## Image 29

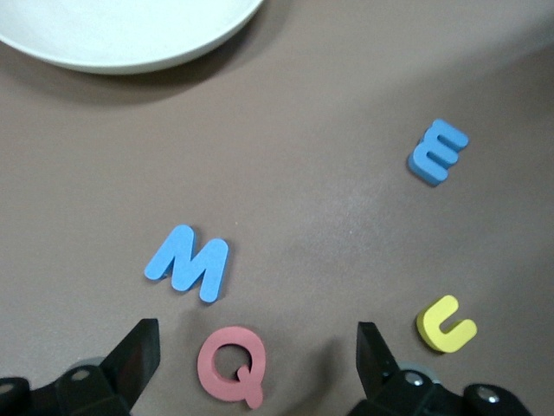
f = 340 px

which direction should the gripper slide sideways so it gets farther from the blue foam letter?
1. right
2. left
1
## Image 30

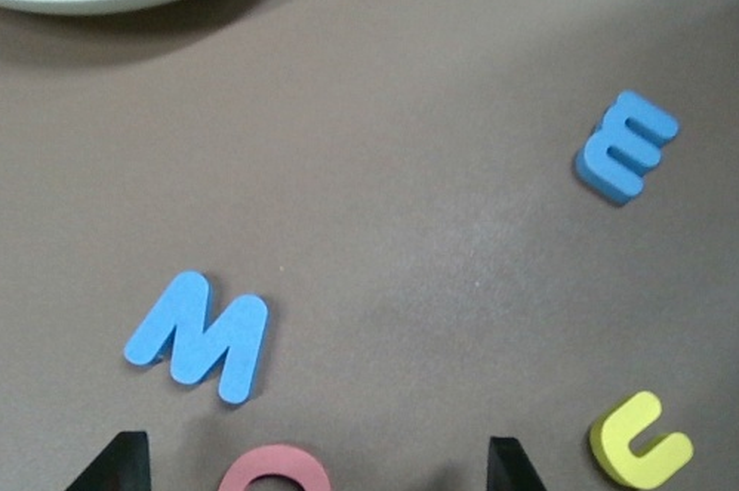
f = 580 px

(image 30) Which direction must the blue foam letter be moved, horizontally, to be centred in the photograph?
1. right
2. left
1
